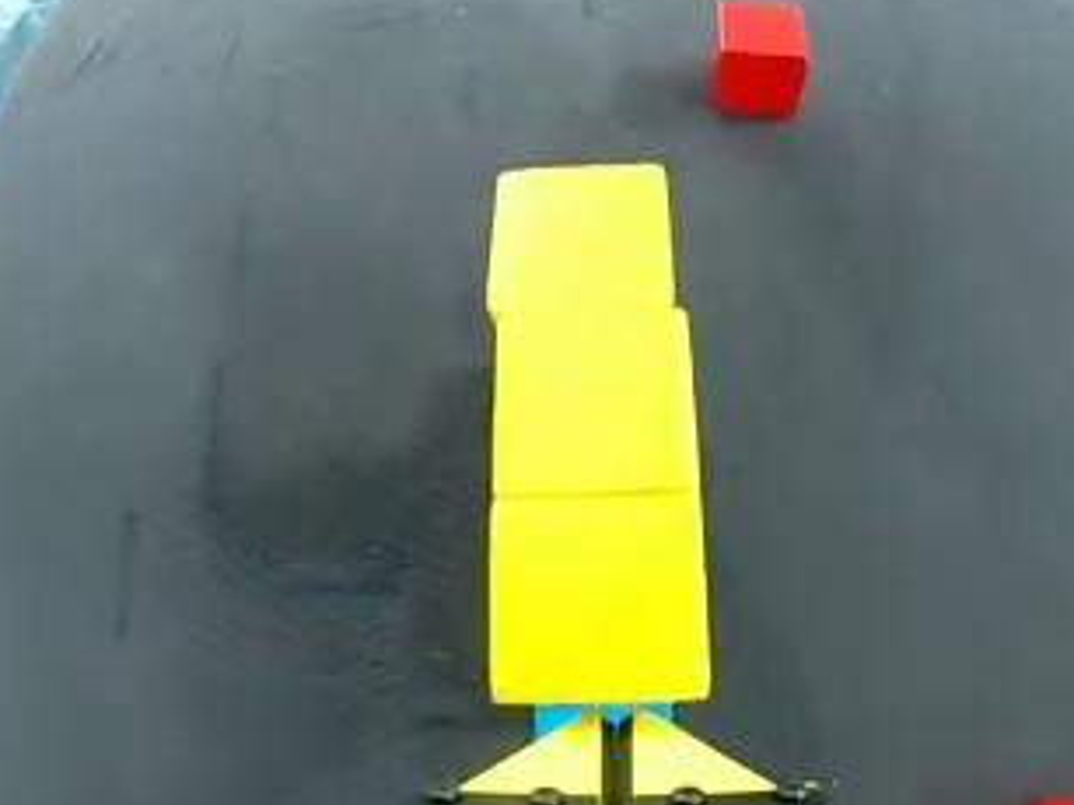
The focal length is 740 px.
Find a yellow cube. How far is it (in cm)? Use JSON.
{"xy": [592, 579], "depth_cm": 10.1}
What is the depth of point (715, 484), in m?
0.198
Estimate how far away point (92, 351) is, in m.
0.220
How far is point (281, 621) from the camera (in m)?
0.188
